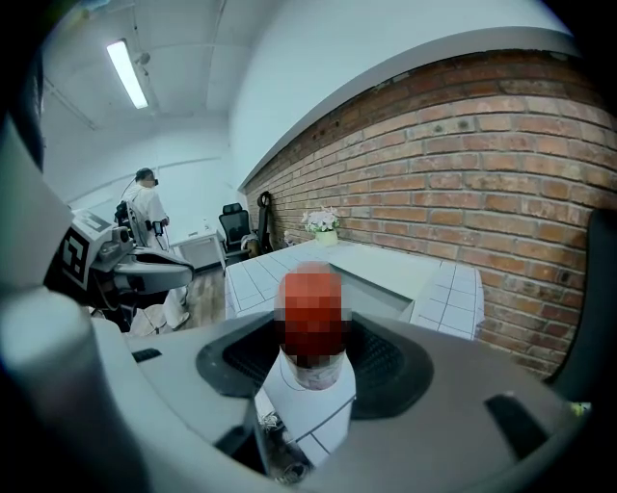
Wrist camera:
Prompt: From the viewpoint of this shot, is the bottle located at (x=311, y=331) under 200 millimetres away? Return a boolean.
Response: True

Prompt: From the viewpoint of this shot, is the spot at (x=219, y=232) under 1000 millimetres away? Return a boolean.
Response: False

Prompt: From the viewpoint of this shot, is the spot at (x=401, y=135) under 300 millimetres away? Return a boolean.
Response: False

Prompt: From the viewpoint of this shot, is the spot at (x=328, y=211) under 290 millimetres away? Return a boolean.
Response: False

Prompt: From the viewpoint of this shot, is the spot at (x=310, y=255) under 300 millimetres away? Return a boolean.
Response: False

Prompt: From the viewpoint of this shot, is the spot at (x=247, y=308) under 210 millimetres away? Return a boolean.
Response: False

